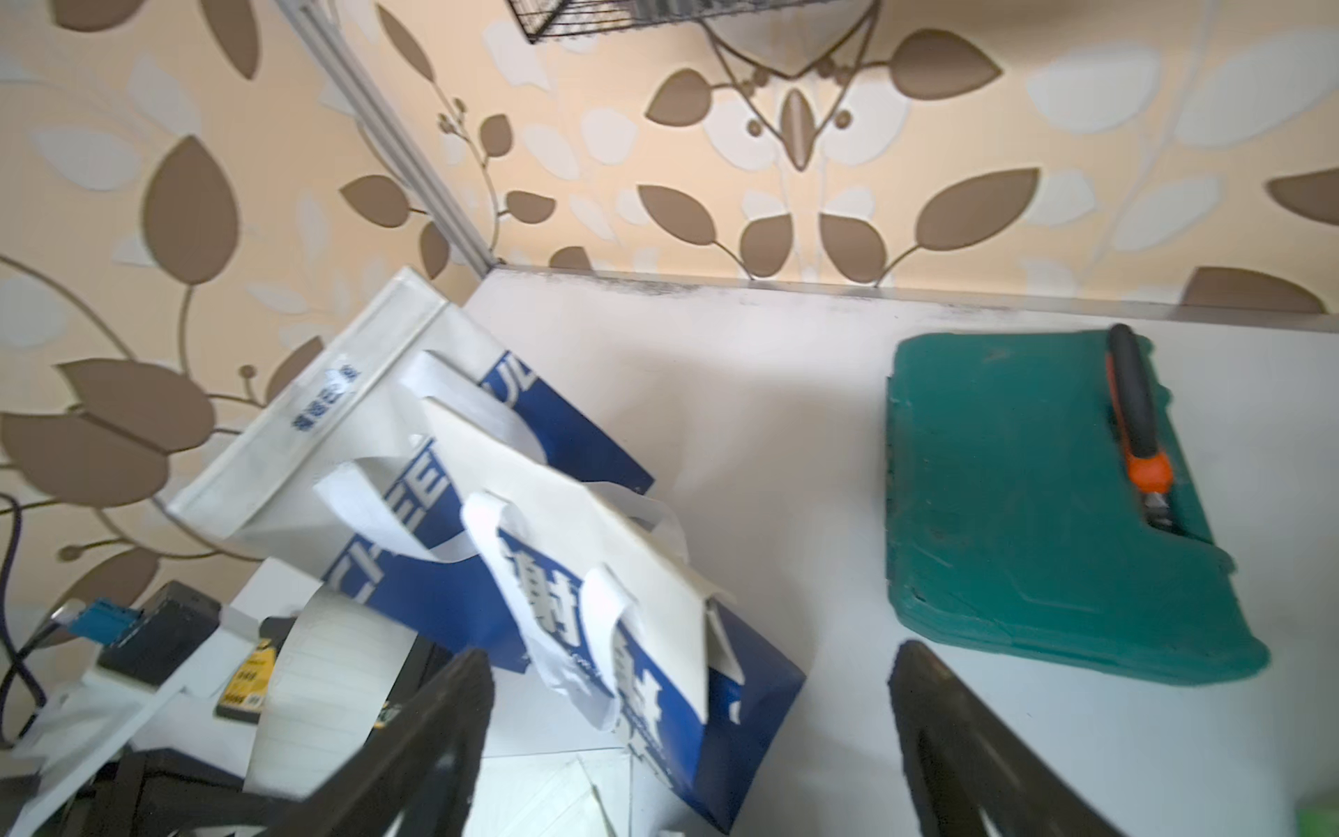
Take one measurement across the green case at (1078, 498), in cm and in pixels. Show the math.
True size ~ 23.4 cm
Edge pixels: (1077, 665), (1079, 333)
Apparent size = sqrt((1079 - 1077)**2 + (665 - 333)**2) = 332 px
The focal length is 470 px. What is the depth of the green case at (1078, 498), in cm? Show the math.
Depth = focal length * true size / apparent size = 470 * 23.4 / 332 = 33.1 cm
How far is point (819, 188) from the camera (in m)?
0.498
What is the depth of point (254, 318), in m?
0.611
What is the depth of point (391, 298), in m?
0.318
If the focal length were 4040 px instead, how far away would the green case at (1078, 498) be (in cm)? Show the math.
Depth = focal length * true size / apparent size = 4040 * 23.4 / 332 = 284.7 cm
